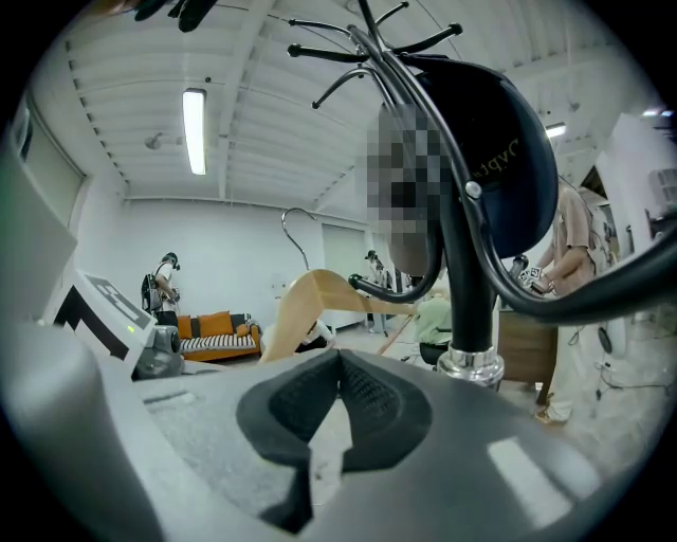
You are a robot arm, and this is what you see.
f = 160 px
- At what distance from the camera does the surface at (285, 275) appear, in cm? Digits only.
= 309.4
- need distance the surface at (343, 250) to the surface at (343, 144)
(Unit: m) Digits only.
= 2.486
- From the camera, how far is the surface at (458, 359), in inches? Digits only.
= 3.7
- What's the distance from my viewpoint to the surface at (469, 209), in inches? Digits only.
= 3.3
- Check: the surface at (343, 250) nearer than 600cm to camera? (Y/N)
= Y.
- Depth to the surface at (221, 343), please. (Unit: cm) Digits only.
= 186.1
